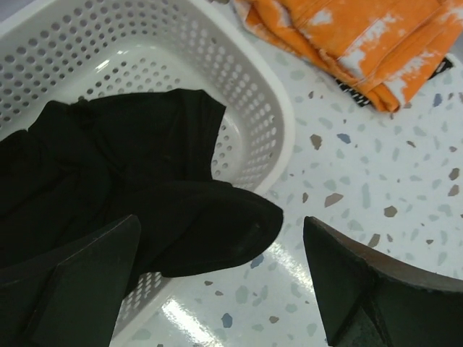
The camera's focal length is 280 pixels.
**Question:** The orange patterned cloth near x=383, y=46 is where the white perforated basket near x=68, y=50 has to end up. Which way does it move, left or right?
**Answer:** right

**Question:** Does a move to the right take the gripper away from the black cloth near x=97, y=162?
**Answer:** yes

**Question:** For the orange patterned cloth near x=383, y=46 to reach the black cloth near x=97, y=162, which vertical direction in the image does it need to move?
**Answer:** down

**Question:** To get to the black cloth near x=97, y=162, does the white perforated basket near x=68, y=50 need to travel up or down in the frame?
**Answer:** down

